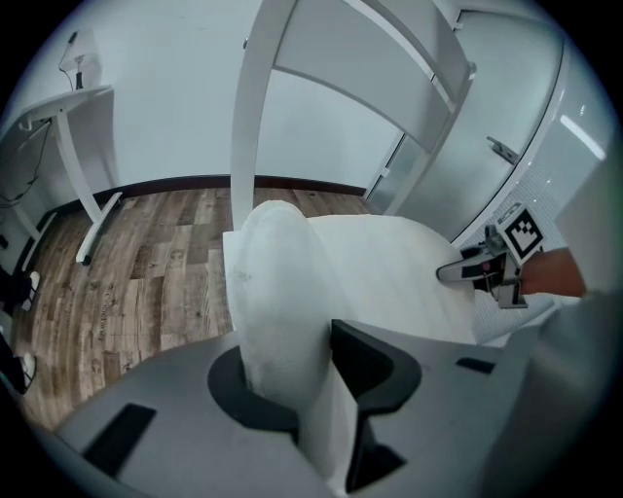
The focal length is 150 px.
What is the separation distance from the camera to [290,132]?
864 mm

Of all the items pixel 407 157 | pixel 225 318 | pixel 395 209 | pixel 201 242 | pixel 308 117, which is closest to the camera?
pixel 395 209

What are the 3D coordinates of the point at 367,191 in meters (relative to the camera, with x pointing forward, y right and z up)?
(1.530, 0.632, 0.645)

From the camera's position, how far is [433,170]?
892mm

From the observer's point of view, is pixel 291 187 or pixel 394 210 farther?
pixel 291 187

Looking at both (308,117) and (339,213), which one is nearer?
(308,117)

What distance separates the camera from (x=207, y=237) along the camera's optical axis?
68.4cm

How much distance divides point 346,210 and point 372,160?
0.598 metres

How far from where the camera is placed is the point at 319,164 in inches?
44.98

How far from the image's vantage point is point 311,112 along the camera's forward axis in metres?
0.780

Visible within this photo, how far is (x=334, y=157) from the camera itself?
1.119m

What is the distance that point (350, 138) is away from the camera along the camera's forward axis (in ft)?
3.339

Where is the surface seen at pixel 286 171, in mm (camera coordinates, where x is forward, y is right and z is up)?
(1100, -197, 621)

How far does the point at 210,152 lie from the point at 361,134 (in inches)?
45.49

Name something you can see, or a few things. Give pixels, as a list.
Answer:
- slanted backrest [370,58]
- chair [247,117]
- white desk leg [84,185]

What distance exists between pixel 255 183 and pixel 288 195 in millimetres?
282

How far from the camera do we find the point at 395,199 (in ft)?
1.076

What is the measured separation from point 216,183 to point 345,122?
3.496ft
